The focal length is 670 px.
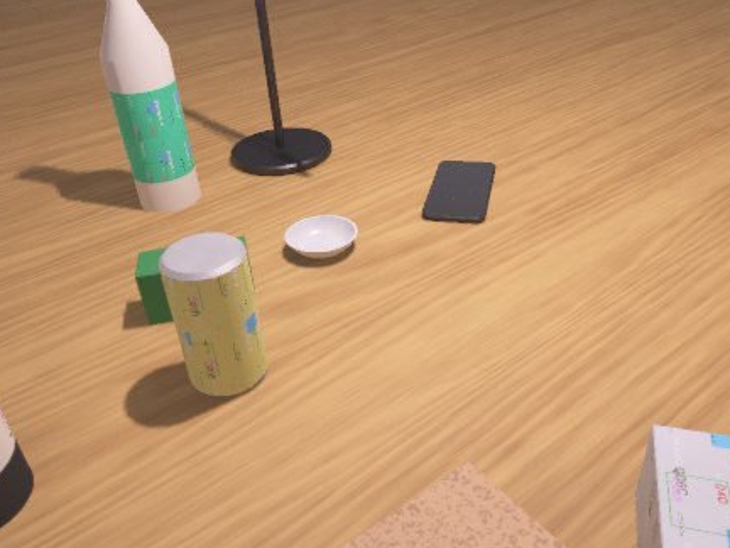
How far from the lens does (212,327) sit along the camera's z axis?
506 millimetres

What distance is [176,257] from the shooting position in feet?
1.648

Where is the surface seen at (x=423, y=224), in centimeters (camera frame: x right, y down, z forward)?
(6.6, -5.7, 76.6)

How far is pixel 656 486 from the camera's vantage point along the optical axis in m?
0.375

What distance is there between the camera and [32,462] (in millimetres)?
504

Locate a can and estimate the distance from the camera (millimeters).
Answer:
(215, 312), 499 millimeters

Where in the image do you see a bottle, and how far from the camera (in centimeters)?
(144,90), 74.9 centimeters

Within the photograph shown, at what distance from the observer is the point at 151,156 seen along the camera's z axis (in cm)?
79.0

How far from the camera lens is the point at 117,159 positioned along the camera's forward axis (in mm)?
981

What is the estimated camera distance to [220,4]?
184.1 cm

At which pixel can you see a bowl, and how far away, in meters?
(321,235), 0.750 meters

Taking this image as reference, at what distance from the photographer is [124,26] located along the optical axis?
0.723m

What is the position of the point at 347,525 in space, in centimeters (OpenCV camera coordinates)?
(-1.2, 16.6, 44.1)
